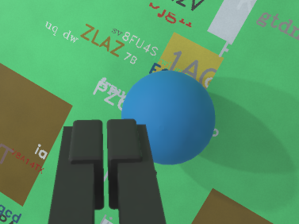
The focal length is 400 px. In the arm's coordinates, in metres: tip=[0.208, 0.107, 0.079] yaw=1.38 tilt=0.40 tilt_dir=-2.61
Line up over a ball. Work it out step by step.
Ball: pixel (171, 115)
Spot straight below the gripper: (159, 86)
Gap right in the image ≈ 0.007 m
Gap up in the image ≈ -0.013 m
Image right, in the arm's axes = (cos(yaw), sin(yaw)) = (cos(1.38), sin(1.38)) = (0.190, 0.982)
Image up, in the arm's axes = (-sin(yaw), cos(yaw)) = (-0.982, 0.190)
Move = gap right × image right + gap up × image up = 0.007 × (0.190, 0.982) + (-0.013) × (-0.982, 0.190) = (0.014, 0.004) m
Target = tip + move = (0.208, 0.107) + (0.014, 0.004) = (0.222, 0.111) m
Length of the move = √(0.014² + 0.004²) = 0.015 m
Lined up before the move (within 0.02 m)? 0.015 < 0.02, so yes
